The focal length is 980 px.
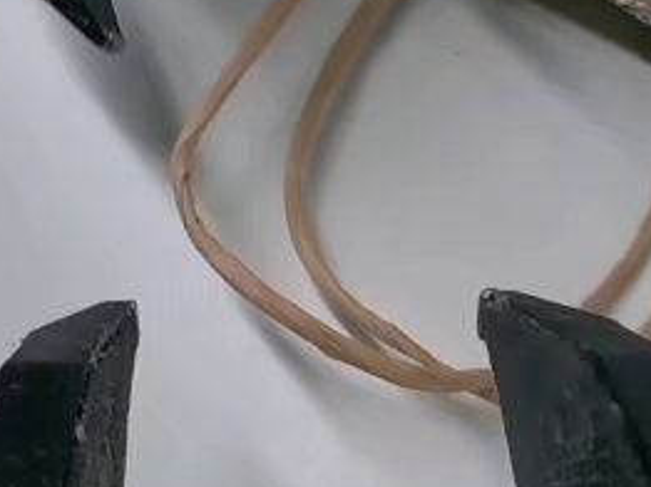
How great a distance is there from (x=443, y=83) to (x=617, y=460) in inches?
5.17

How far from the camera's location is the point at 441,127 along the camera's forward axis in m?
0.191

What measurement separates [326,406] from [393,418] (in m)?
0.011

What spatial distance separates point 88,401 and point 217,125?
124mm

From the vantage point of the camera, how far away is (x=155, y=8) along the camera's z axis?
0.685 ft

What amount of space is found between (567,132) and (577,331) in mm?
108

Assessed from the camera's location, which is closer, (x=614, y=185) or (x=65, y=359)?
(x=65, y=359)

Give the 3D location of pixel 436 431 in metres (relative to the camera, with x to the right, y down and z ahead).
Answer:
(0.018, 0.031, 0.162)

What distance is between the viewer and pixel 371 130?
191 mm

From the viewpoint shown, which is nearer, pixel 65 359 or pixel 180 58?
pixel 65 359

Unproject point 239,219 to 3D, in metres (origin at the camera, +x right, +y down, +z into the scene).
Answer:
(-0.016, -0.004, 0.184)

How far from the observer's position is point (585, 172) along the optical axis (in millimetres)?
184

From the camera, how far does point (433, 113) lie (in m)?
0.192

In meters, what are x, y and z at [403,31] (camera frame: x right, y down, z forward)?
(0.016, -0.043, 0.201)

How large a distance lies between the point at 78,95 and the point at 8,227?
0.108 ft

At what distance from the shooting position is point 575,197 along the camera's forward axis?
0.182 meters

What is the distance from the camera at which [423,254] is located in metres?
0.179

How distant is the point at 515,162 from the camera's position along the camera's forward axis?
186 mm

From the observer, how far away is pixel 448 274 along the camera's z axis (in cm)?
17.6

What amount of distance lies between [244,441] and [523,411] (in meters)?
0.076
